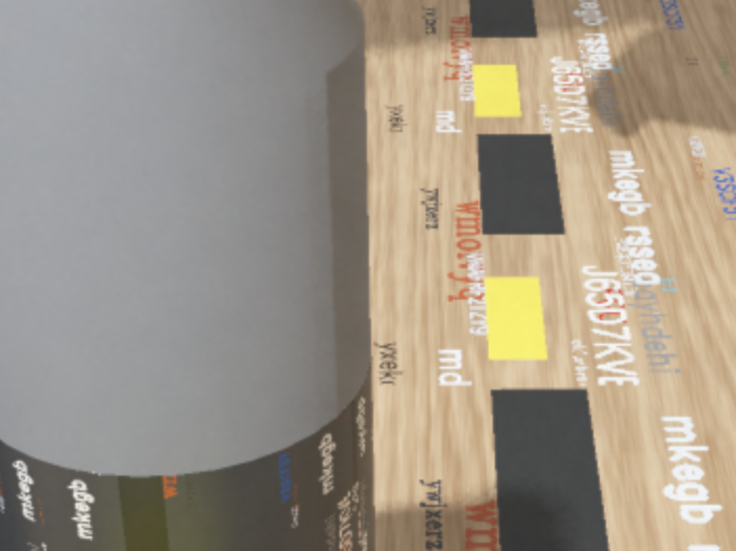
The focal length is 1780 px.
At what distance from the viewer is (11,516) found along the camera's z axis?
1.231 ft

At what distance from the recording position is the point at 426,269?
0.734 m

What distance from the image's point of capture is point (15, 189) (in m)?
0.327

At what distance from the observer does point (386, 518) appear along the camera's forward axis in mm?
590

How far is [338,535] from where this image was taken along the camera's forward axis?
0.385 meters
